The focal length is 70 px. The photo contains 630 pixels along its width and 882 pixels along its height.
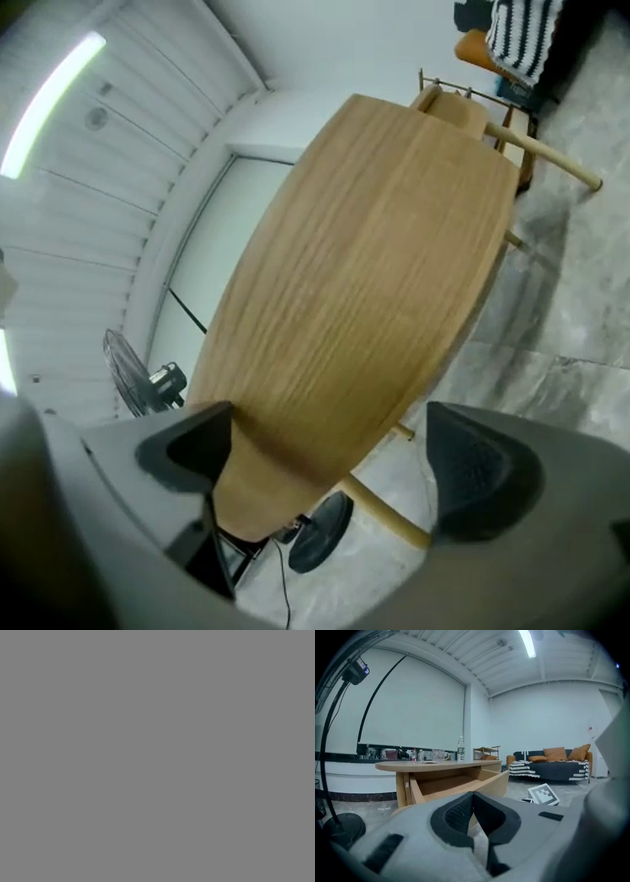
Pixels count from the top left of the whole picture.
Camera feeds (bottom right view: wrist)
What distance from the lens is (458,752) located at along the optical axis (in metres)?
0.652

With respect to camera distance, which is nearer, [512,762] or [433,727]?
[433,727]

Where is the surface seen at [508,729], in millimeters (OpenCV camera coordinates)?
(1075, -821, 2077)

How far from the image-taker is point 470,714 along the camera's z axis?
5.174ft

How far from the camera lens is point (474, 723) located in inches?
65.61

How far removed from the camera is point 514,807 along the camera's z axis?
0.060 metres

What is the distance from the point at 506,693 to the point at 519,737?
66.52 inches

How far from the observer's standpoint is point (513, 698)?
1927 millimetres

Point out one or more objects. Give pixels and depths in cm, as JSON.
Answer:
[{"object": "drawer", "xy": [462, 784], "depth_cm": 33.7}]

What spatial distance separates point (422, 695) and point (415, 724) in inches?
22.57

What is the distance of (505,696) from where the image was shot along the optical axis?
208.8 centimetres

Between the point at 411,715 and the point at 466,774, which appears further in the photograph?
the point at 411,715

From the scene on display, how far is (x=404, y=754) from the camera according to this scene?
88.0 centimetres

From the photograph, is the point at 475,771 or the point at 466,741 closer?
the point at 475,771

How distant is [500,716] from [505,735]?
732 millimetres

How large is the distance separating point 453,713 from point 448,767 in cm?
157.8

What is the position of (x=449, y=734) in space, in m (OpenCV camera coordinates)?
(-0.454, -0.418, 1.383)

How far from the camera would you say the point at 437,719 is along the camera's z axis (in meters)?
1.179
